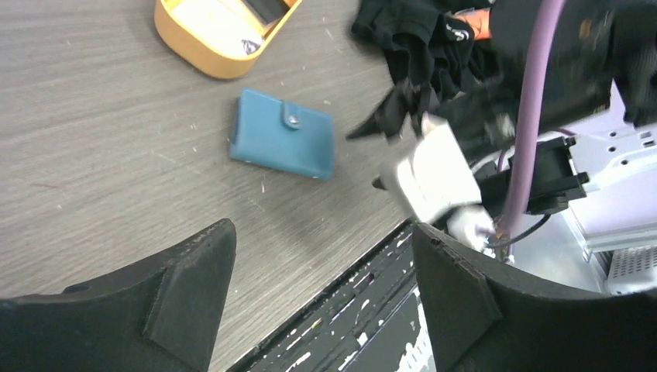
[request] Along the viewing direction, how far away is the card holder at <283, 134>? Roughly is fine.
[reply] The photo places the card holder at <283, 134> at a depth of 13 inches.
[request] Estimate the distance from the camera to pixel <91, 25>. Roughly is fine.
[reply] Pixel <91, 25> lies at roughly 11 inches from the camera.
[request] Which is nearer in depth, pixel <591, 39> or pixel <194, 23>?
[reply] Looking at pixel <591, 39> and pixel <194, 23>, the camera sits closer to pixel <591, 39>.
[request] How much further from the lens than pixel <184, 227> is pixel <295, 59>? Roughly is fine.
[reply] Measured from the camera, pixel <295, 59> sits behind pixel <184, 227> by 5 inches.
